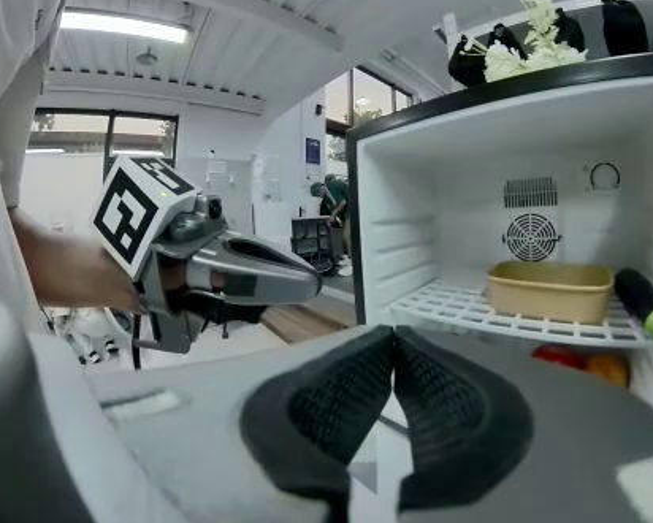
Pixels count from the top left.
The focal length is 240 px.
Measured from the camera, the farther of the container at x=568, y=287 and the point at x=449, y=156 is the point at x=449, y=156.
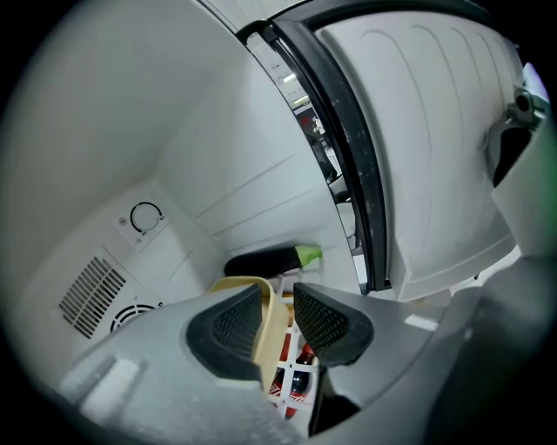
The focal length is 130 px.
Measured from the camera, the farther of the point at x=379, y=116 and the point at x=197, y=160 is the point at x=197, y=160.
